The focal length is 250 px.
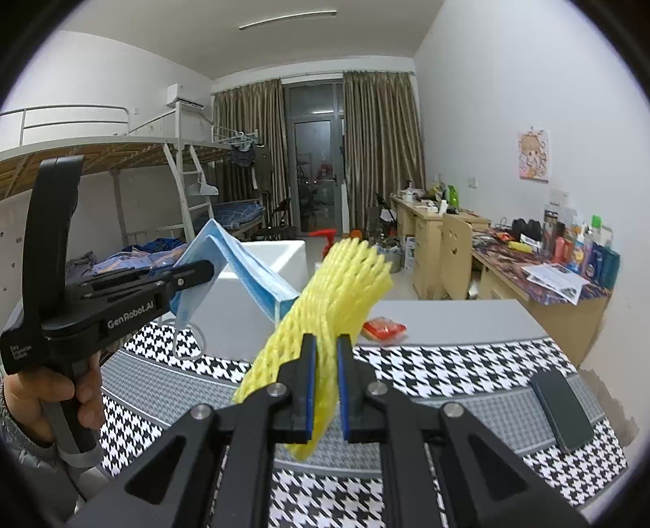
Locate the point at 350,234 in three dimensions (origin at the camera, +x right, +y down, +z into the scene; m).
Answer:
(0.357, -0.594, 3.465)

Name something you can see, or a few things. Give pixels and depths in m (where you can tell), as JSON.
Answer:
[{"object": "houndstooth cloth", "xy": [467, 366], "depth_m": 0.341}, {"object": "black phone", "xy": [563, 408]}, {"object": "yellow foam net sleeve", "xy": [337, 293]}, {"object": "red packet", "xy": [384, 329], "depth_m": 0.419}]

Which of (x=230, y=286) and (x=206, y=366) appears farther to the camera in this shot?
(x=206, y=366)

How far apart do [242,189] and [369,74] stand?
109.05 inches

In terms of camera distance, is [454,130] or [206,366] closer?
[206,366]

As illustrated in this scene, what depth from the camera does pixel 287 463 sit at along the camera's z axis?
8.68 inches

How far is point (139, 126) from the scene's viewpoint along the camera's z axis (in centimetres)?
153.1

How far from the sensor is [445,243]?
1.20 m

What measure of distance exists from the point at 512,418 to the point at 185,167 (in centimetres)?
390.1

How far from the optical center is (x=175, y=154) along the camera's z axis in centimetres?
174.4

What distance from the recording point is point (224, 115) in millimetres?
3278

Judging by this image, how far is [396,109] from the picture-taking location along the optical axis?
3.02 meters

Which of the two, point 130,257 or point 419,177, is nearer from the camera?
point 130,257

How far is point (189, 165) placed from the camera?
2.92 metres

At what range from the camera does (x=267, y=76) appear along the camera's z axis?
2973 millimetres

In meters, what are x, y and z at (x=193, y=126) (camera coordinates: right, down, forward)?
(-2.012, -2.302, 2.897)

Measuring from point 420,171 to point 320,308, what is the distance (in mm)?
3828

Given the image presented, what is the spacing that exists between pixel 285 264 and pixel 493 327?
1.401 feet
